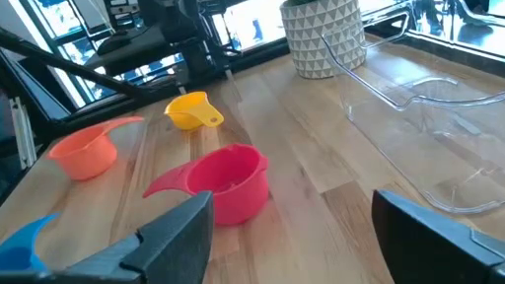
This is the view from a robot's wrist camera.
Of the orange cup seen at column 84, row 153 and the basket seen at column 471, row 128, the object located farther from the end-effector's fingertips is the orange cup.
Horizontal move in the image needed to bring the basket seen at column 471, row 128 to the yellow measuring cup seen at column 191, row 112: left.
The side of the image the plant pot seen at column 310, row 19 must move toward to reach the orange cup seen at column 84, row 153 is the left.
the on-screen vertical direction for getting the plant pot seen at column 310, row 19 to the orange cup seen at column 84, row 153 is down
the depth move for the basket seen at column 471, row 128 to reach the yellow measuring cup seen at column 191, row 112, relative to the camera, is farther
The way the yellow measuring cup seen at column 191, row 112 must go, vertically in the frame, to land at the plant pot seen at column 310, row 19 is up.
the depth move for the basket seen at column 471, row 128 to reach the plant pot seen at column 310, row 19, relative to the camera, is farther
